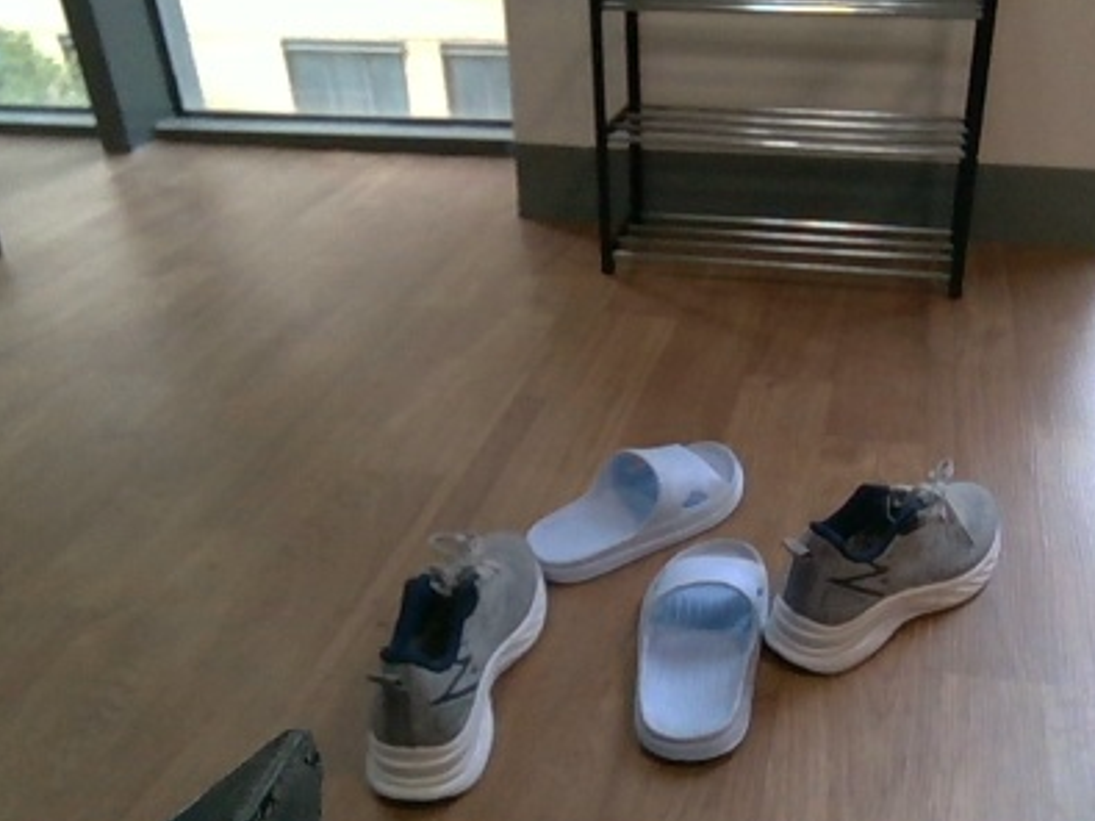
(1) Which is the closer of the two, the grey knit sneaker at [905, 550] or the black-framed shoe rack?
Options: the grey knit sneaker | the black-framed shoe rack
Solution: the grey knit sneaker
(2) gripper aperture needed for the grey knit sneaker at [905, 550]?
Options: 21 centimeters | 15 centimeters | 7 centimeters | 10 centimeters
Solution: 10 centimeters
